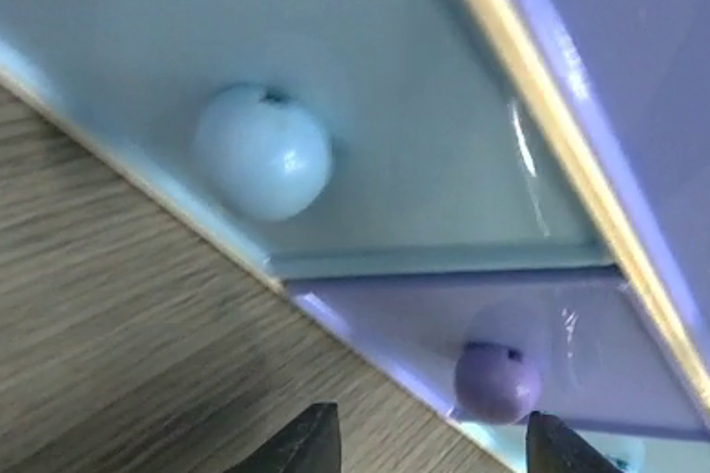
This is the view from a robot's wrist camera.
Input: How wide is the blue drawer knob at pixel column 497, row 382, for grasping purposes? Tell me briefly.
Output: Just about 0.018 m.
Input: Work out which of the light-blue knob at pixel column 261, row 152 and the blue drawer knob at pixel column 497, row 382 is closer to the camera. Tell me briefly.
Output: The light-blue knob sits closer.
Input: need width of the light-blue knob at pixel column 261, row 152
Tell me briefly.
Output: My estimate is 0.019 m.
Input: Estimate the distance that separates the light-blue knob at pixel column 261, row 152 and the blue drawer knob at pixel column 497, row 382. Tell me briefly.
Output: 0.075 m
